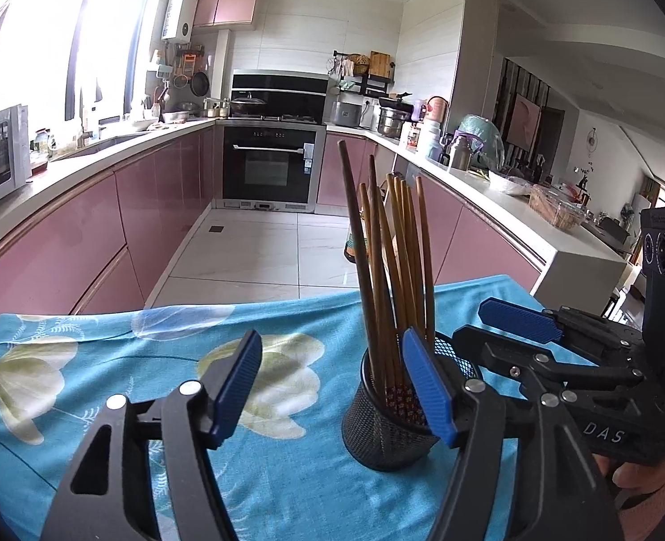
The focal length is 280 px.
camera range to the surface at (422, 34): 5.0 ft.
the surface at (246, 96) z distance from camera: 6.7 ft.
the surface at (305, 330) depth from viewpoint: 1.0 ft.
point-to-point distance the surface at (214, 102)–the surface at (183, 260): 5.1 ft.
